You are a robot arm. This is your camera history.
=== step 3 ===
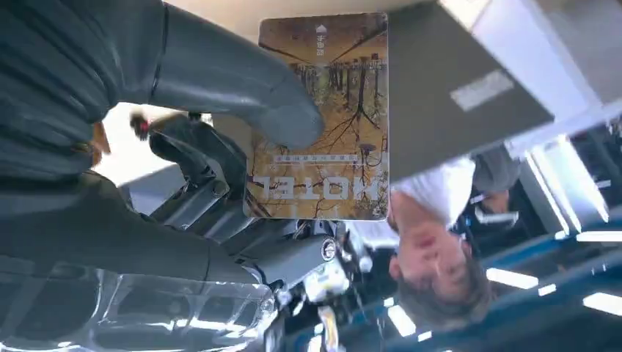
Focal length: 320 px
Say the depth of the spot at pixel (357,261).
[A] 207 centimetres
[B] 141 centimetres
[A] 207 centimetres
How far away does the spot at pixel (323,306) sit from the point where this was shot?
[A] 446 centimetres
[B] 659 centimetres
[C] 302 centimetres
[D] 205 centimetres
[D] 205 centimetres
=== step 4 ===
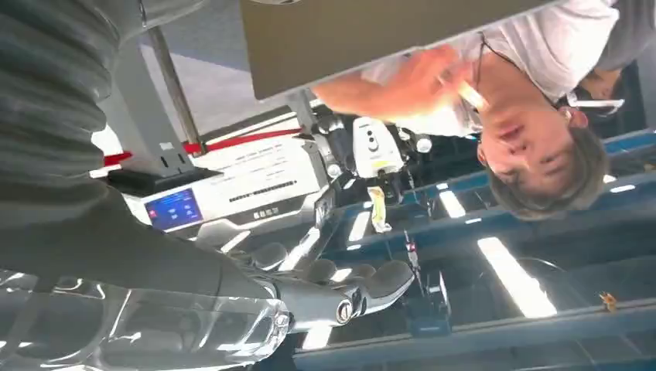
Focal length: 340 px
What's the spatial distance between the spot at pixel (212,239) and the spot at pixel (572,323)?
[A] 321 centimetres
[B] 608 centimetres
[B] 608 centimetres
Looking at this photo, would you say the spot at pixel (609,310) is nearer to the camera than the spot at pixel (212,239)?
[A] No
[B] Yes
[B] Yes
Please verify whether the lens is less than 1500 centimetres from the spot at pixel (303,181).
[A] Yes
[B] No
[A] Yes
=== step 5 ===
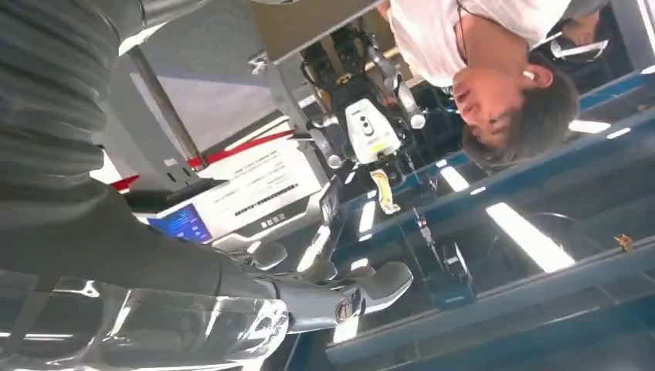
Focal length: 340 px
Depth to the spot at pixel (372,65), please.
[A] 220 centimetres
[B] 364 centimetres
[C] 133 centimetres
[A] 220 centimetres
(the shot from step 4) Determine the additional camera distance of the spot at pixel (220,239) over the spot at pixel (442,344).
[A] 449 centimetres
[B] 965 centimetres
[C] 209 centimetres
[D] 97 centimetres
[A] 449 centimetres
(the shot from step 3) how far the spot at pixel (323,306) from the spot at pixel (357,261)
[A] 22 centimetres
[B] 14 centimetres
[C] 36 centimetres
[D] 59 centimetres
[C] 36 centimetres
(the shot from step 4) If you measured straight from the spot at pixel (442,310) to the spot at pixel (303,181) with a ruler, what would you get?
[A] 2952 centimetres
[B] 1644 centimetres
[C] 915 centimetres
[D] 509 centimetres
[D] 509 centimetres
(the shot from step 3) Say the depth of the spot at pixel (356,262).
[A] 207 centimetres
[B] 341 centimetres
[A] 207 centimetres
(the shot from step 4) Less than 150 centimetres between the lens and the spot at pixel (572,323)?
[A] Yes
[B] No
[B] No
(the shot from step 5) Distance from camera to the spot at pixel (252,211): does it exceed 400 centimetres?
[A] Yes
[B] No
[A] Yes
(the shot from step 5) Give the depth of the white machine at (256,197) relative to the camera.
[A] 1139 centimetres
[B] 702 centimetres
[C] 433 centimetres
[B] 702 centimetres
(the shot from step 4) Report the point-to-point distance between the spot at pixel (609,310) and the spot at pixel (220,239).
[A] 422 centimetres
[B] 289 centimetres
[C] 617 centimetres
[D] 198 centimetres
[C] 617 centimetres
